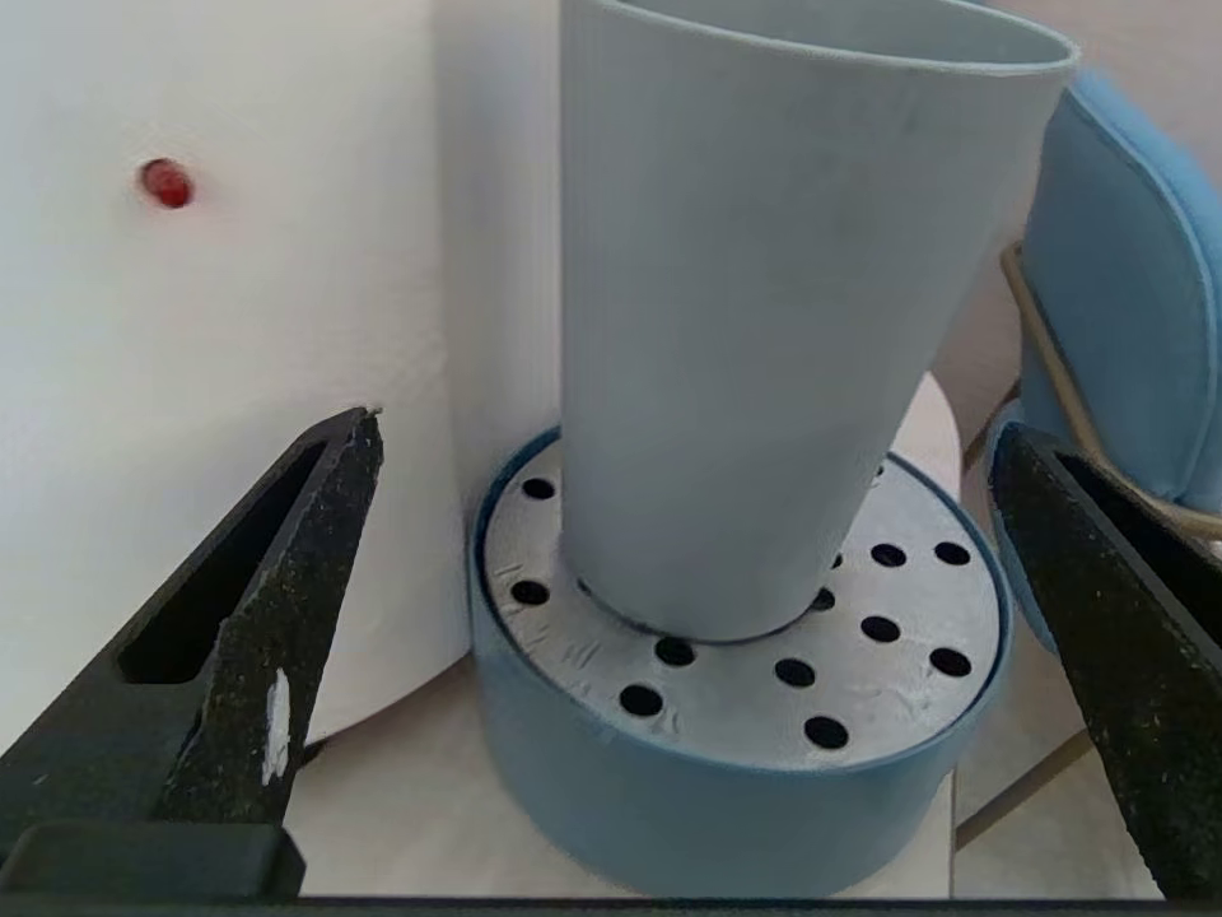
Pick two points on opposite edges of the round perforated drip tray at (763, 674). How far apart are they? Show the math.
Actual size ≈ 10.6 cm
Endpoints: (474, 652), (992, 692)
Apparent size = sqrt((992 - 474)^2 + (692 - 652)^2) = 520 px
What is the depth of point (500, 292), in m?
0.180
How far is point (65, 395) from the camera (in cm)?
12.4
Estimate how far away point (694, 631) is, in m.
0.170
